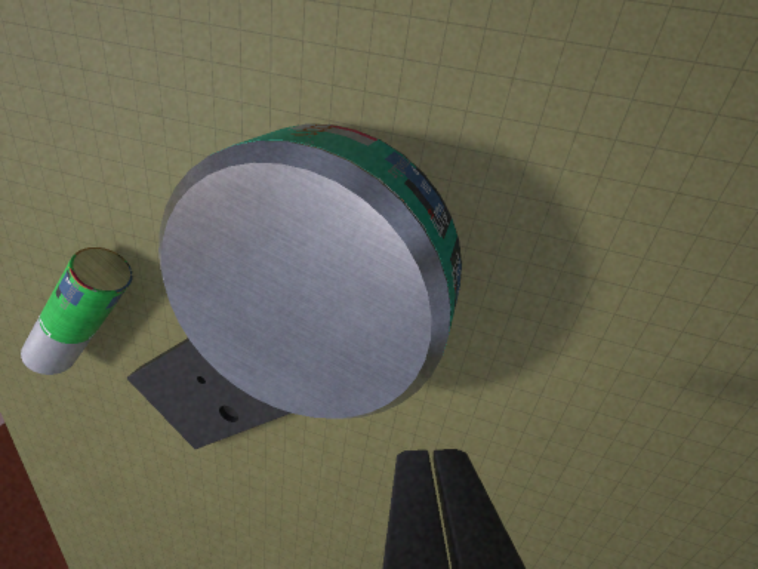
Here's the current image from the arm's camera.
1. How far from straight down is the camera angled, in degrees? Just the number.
32
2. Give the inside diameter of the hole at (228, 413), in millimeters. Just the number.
10
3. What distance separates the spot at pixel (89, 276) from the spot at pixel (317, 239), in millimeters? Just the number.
107
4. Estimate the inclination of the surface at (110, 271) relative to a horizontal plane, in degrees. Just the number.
90
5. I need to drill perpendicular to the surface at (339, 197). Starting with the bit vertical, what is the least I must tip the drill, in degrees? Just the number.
0
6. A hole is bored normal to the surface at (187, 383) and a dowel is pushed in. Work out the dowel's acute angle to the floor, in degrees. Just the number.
90
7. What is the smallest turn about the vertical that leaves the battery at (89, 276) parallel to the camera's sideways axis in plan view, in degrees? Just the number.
46
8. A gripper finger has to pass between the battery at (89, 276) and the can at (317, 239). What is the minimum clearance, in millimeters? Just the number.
42
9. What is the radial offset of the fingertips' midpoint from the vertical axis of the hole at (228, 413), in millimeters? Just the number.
111
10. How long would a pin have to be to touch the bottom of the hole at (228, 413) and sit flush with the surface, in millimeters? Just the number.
3
